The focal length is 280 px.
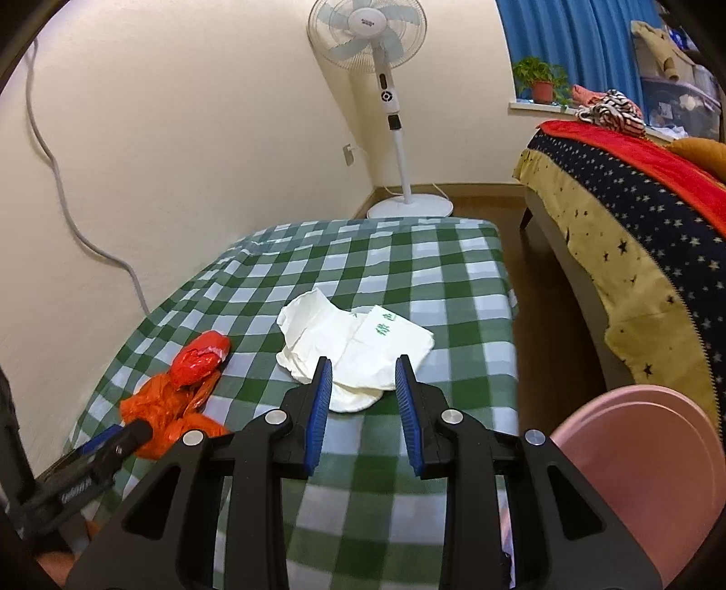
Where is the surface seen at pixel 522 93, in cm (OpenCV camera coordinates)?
(90.5, -116.1, 106.6)

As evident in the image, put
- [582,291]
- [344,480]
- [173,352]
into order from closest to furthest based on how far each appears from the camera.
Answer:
[344,480]
[173,352]
[582,291]

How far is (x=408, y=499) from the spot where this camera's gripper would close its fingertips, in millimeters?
84

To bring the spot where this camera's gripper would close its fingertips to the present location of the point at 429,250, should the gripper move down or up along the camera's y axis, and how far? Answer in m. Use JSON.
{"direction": "up", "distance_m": 0.096}

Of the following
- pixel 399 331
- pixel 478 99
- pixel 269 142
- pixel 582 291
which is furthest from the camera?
pixel 478 99

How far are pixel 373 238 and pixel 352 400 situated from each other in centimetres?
25.1

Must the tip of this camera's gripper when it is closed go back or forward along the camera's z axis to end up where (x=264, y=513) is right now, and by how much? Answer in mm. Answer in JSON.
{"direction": "back", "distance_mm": 87}

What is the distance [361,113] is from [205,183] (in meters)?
1.043

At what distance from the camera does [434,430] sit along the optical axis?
7.2 centimetres

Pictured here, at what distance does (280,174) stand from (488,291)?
0.633 meters

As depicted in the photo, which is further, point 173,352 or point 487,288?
point 173,352

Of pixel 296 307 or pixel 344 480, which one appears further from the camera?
pixel 296 307

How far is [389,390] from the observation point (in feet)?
0.648

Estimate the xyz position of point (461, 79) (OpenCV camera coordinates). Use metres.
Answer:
(0.453, -1.001, 0.925)

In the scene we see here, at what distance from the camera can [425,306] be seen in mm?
256

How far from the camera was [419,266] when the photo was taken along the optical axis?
1.031ft

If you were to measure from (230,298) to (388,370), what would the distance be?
0.855ft

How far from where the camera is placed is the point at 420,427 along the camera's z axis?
0.237 feet

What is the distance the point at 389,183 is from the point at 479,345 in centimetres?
134.7

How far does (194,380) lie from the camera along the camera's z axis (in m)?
0.222

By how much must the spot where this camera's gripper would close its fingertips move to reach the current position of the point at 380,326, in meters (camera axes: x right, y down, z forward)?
(0.014, -0.014, 0.100)

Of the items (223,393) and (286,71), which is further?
(286,71)

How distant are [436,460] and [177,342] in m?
0.344

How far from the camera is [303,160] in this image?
0.777m

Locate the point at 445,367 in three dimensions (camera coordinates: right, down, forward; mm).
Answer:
(63, 52, 199)

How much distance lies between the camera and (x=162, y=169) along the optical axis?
34.4cm

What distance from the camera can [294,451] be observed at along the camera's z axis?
0.065 m
